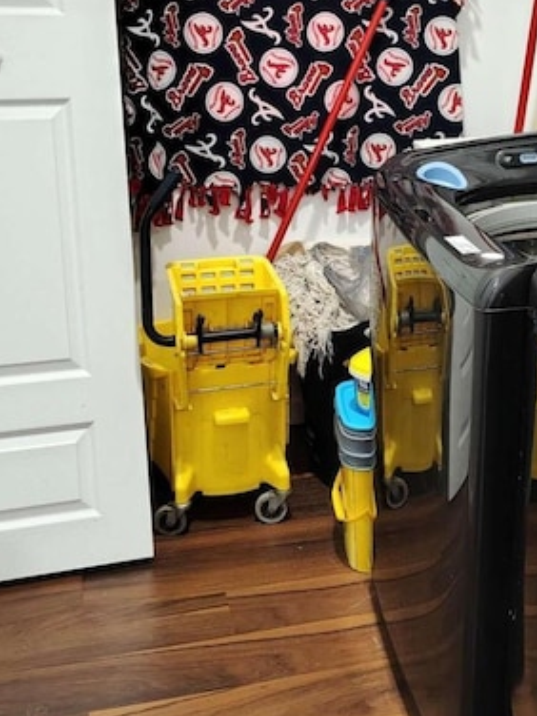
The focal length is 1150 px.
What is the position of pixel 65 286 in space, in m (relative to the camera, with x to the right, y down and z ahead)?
(-0.43, -0.16, 2.50)

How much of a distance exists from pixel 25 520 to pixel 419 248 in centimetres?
127

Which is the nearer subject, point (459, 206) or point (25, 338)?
point (459, 206)

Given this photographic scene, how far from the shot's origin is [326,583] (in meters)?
2.60

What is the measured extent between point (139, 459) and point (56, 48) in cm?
91

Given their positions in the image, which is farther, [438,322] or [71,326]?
[71,326]

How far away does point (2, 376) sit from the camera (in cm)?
253

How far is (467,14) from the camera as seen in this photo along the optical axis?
2.96 metres

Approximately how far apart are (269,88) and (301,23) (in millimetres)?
182

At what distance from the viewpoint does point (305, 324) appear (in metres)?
2.81

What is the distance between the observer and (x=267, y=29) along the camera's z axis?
9.29 ft

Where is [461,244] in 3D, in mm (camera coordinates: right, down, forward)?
(278, -163, 1624)

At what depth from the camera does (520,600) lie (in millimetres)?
1610

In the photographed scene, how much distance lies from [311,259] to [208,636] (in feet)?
3.36

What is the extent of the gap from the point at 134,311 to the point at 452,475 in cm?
103

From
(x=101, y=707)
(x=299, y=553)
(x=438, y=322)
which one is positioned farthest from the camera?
(x=299, y=553)

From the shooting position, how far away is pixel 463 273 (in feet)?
5.14

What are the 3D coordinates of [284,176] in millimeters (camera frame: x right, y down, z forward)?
(42, -472, 2960)

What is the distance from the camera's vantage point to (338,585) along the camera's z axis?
2587 mm

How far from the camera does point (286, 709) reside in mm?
2225

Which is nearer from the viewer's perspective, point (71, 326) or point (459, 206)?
point (459, 206)

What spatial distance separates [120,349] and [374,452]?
611 millimetres

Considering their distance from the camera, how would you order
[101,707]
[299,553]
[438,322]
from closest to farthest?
[438,322]
[101,707]
[299,553]
